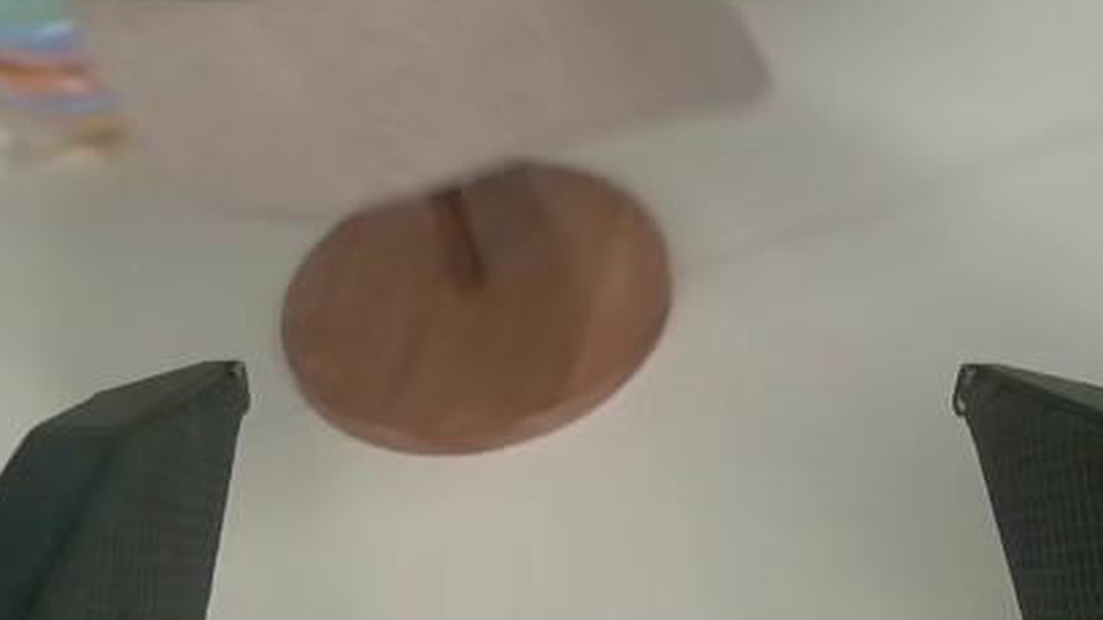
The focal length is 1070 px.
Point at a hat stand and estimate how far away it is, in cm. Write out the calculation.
Pixel: (459, 322)
Edge pixels: (295, 372), (667, 260)
Apparent size = sqrt((667 - 295)^2 + (372 - 260)^2) = 388 px
Real size: about 13.8 cm
Distance from the camera = focal length * real size / apparent size = 1070 * 13.8 / 388 = 38.1 cm
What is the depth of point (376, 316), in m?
0.383
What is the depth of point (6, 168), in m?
0.514
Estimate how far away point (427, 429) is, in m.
0.348
